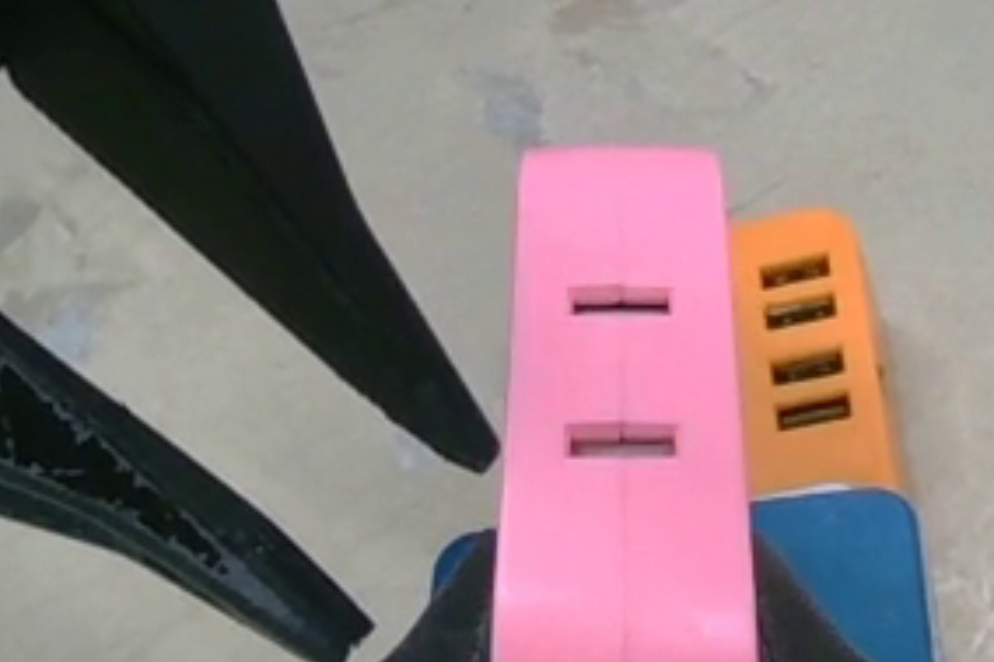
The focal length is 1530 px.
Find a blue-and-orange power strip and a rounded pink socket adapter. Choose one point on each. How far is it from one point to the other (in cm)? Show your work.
Blue-and-orange power strip: at (845, 555), depth: about 17.4 cm
Rounded pink socket adapter: at (628, 481), depth: about 10.1 cm
Offset across the image: about 2.9 cm
Depth offset = 17.4 - 10.1 = 7.3 cm
Total distance = sqrt(offset across the image^2 + depth offset^2) = sqrt(2.9^2 + 7.3^2) = 7.9 cm
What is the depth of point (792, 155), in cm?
33.9
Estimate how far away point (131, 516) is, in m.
0.148
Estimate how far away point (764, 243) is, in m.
0.284
